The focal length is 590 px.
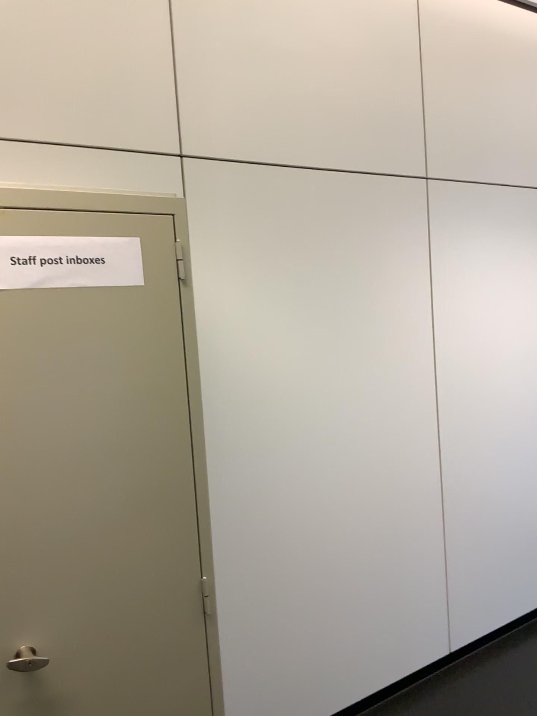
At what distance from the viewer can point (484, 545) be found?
2768mm

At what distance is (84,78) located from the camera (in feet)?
5.72

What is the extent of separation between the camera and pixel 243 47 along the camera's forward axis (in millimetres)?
2035

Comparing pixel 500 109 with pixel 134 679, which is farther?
pixel 500 109

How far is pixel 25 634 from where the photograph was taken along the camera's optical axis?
121 cm

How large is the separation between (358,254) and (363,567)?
1.24 metres

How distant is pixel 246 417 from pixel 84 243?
3.22 ft

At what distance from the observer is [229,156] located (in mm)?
2016

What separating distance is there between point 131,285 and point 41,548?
0.58 m

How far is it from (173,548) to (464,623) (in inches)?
75.0

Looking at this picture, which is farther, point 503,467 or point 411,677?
point 503,467

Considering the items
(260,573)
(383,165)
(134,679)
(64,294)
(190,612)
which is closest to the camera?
(64,294)

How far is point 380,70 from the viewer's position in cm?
237

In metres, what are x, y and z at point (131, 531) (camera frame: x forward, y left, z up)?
(1.33, 0.30, -0.40)

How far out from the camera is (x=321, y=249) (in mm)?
2236

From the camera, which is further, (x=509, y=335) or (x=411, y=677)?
(x=509, y=335)

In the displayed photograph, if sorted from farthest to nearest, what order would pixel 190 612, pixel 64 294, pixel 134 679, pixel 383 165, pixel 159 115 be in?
pixel 383 165 > pixel 159 115 > pixel 190 612 > pixel 134 679 > pixel 64 294

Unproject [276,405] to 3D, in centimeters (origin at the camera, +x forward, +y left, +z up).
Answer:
(214, -3, -20)

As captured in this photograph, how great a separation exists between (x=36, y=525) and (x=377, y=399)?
1.51 m

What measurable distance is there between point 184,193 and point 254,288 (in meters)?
0.40

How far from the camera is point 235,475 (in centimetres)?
205

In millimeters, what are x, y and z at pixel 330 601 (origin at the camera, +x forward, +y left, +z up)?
(2281, -241, -963)

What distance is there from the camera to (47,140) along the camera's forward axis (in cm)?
169
